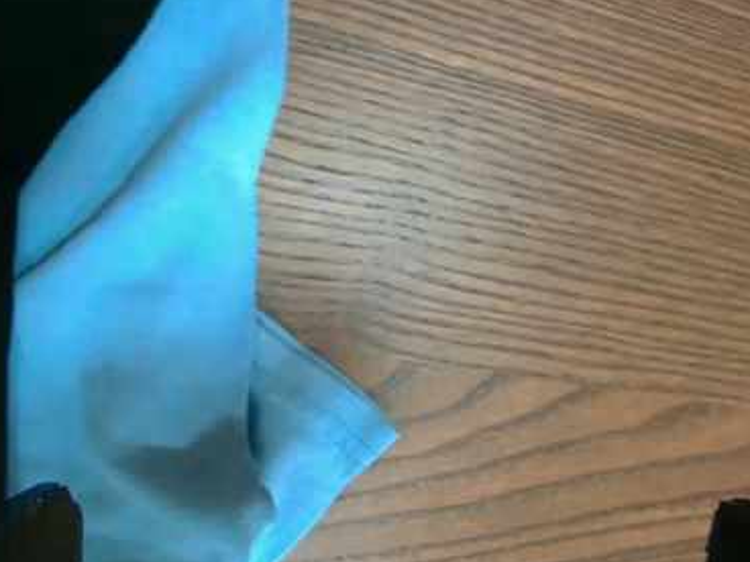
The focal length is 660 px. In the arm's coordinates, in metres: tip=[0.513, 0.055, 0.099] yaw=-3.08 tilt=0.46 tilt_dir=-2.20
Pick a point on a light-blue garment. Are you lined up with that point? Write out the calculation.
Light-blue garment: pixel (202, 430)
Going straight down, the gripper lands at: (292, 372)
Offset right in the picture ≈ -0.025 m
Offset up in the picture ≈ -0.012 m
Picture right, in the arm's axes = (cos(yaw), sin(yaw)) = (cos(-3.08), sin(-3.08)) = (-0.998, -0.062)
Picture up, in the arm's axes = (-sin(yaw), cos(yaw)) = (0.062, -0.998)
Move = offset right × picture right + offset up × picture up = -0.025 × (-0.998, -0.062) + (-0.012) × (0.062, -0.998) = (0.024, 0.014) m
Target = tip + move = (0.513, 0.055) + (0.024, 0.014) = (0.537, 0.069) m
Length of the move = √(0.024² + 0.014²) = 0.028 m
Lined up (within 0.02 m)? 0.028 ≥ 0.02, so no
